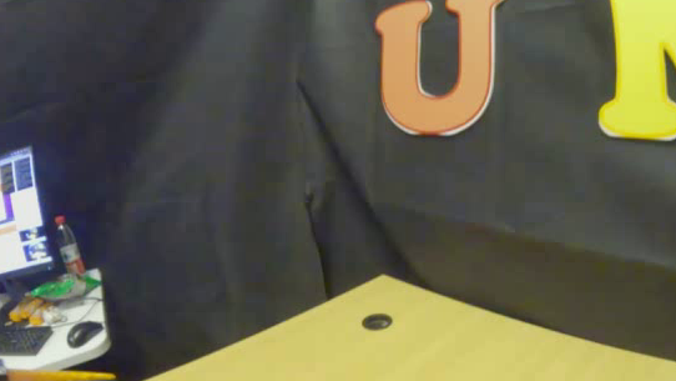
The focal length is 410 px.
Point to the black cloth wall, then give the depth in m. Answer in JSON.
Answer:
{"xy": [210, 114], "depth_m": 0.946}

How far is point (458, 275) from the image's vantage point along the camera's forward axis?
674mm

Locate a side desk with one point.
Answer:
(77, 339)

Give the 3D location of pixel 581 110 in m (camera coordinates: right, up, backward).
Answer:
(0.318, 0.131, -0.457)

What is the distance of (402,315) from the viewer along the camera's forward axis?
2.200 ft

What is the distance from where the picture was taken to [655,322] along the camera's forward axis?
1.254ft

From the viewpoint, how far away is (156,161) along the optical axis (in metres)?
0.933

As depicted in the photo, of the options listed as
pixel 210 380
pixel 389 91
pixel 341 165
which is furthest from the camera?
pixel 341 165

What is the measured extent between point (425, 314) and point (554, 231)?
0.285m

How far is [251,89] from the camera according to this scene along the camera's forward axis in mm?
968

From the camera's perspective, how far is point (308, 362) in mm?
579

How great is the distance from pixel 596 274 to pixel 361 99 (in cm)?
62.0

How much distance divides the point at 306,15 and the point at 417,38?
1.257 feet

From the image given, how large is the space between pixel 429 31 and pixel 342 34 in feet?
0.886

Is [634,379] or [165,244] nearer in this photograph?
[634,379]

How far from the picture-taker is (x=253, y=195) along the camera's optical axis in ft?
3.225

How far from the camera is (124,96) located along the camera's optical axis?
94.5 cm

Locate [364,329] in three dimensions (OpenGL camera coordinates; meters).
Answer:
(0.037, -0.267, -0.650)

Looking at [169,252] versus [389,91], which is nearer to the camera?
[389,91]
